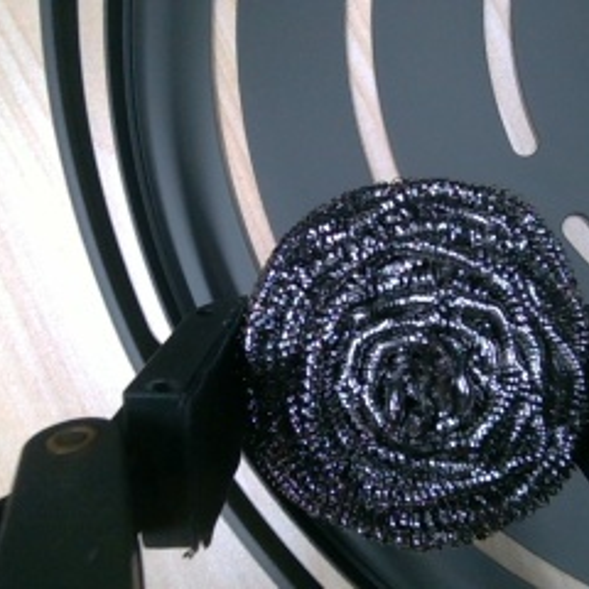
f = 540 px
Q: how wide the round steel-wool scourer is? Round it.
A: 2 inches
